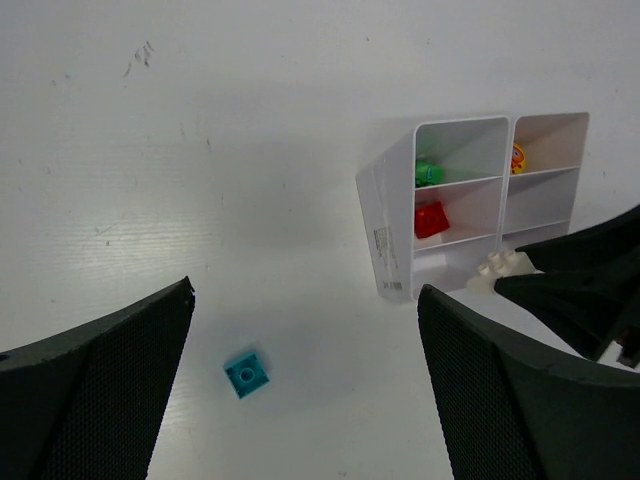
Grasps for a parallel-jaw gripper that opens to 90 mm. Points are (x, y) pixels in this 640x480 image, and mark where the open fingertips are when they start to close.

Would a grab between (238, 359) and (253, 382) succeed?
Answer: No

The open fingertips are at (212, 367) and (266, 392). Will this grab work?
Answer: Yes

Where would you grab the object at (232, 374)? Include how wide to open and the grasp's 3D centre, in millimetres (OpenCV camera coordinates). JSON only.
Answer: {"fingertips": [[219, 386], [269, 357]], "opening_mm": 53, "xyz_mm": [-70, 123, 373]}

